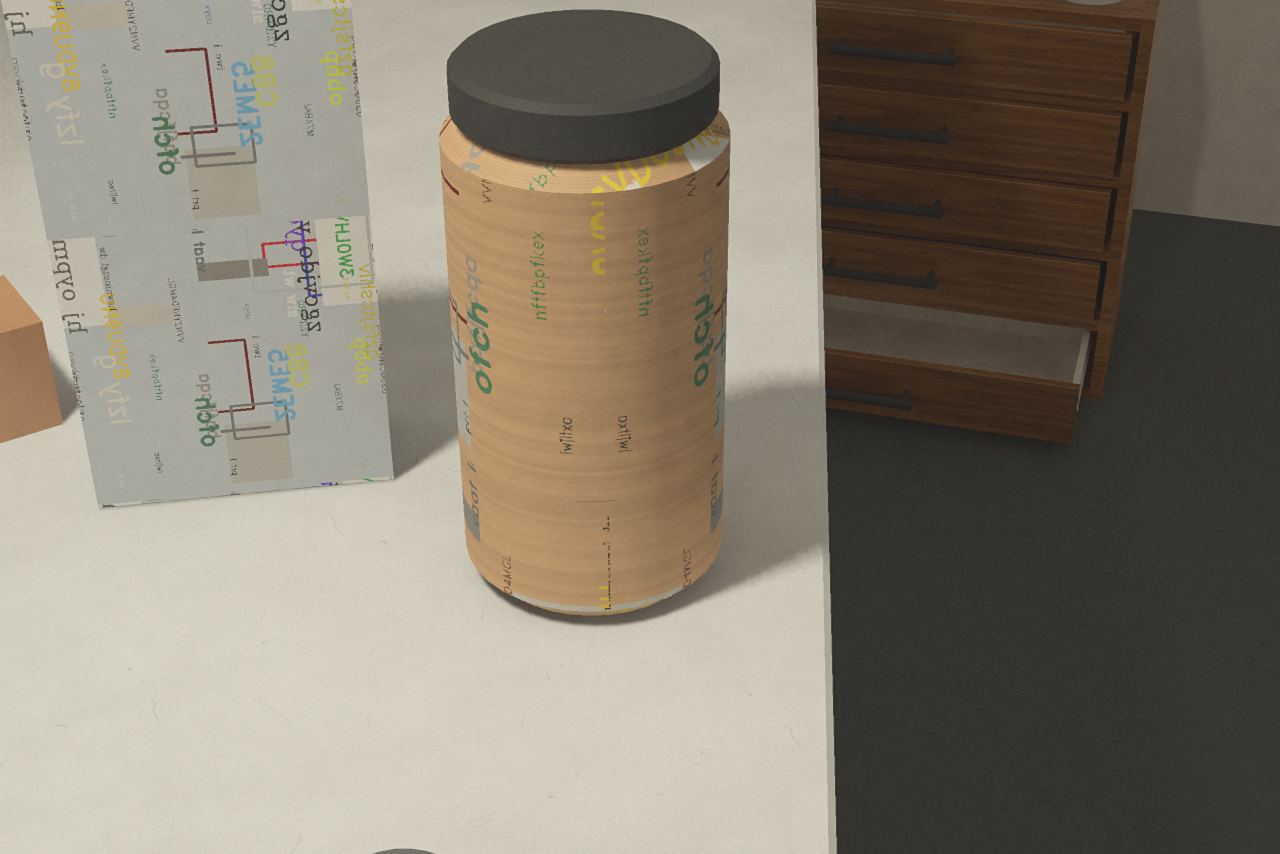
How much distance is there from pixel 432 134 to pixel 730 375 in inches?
8.97

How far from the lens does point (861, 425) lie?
2.30 meters

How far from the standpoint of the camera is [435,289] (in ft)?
2.20

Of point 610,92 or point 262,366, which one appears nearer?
point 610,92

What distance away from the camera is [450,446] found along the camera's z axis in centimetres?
58.4

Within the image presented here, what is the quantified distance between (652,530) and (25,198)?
0.36 m

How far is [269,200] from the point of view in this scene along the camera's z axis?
514mm

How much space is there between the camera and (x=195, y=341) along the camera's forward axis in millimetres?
532

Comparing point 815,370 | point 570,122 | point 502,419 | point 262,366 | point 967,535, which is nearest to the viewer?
point 570,122

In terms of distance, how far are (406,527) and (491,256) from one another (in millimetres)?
119

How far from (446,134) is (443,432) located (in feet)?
0.48

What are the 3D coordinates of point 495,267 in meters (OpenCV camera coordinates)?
(-0.035, -0.038, 0.457)

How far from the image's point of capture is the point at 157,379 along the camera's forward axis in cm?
53.7

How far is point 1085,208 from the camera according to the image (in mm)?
2212

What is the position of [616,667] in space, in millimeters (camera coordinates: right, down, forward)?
(-6, 63, 494)

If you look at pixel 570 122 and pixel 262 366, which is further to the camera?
pixel 262 366

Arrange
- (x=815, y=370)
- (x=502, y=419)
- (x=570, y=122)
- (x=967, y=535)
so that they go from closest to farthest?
(x=570, y=122) → (x=502, y=419) → (x=815, y=370) → (x=967, y=535)

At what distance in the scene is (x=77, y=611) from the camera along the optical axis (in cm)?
51.5

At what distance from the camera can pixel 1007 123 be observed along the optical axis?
2.19 meters

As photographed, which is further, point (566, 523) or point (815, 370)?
point (815, 370)

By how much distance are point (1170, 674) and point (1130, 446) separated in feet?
1.39

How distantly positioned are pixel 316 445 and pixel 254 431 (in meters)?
0.02

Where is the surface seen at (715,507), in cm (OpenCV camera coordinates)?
(2.0, 2.2, 51.4)
